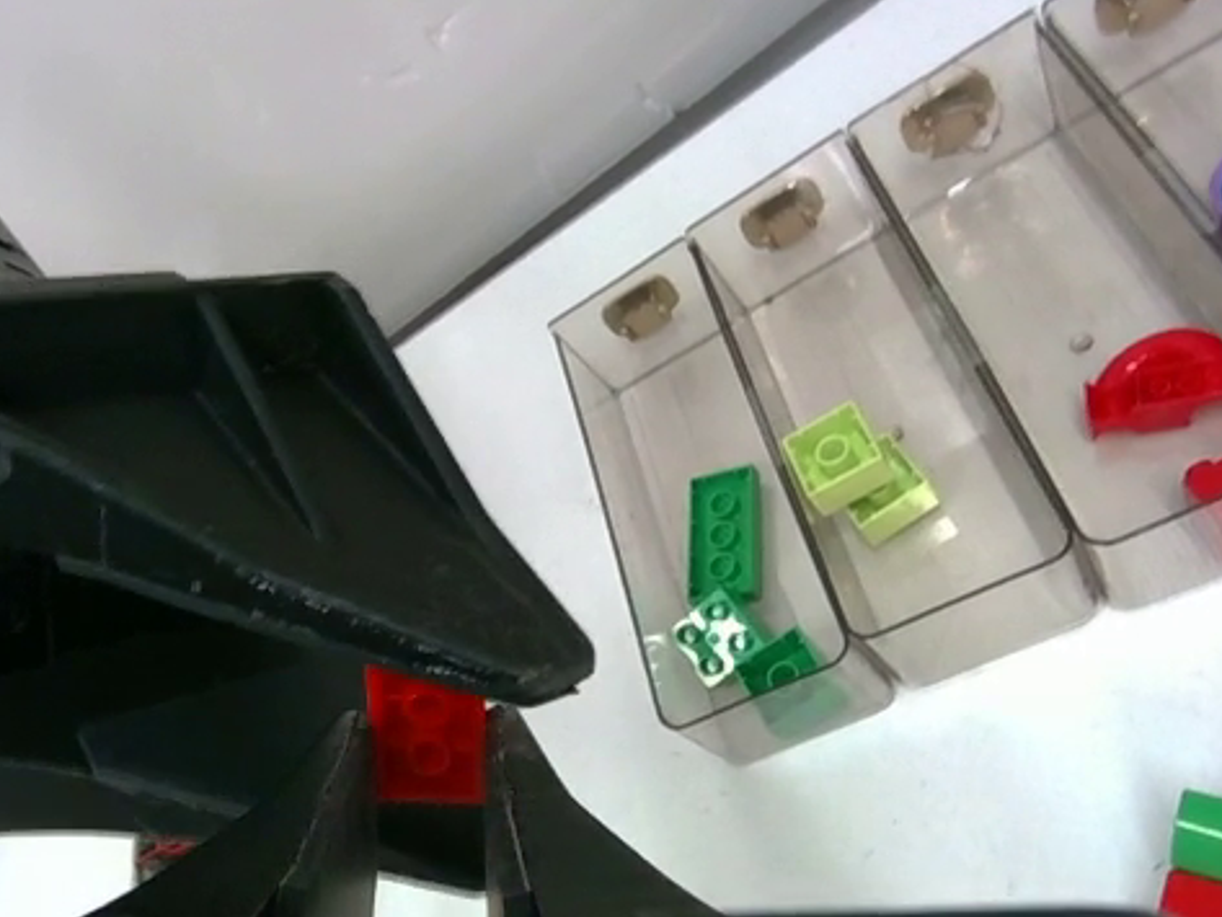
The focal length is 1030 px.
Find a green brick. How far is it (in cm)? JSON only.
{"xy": [835, 461], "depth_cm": 40.1}
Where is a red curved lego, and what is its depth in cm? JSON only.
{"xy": [1169, 373], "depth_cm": 36.6}
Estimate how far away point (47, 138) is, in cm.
60.6
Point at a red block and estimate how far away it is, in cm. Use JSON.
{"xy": [427, 727], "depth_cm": 13.7}
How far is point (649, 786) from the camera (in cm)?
45.5
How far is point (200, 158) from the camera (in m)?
0.638
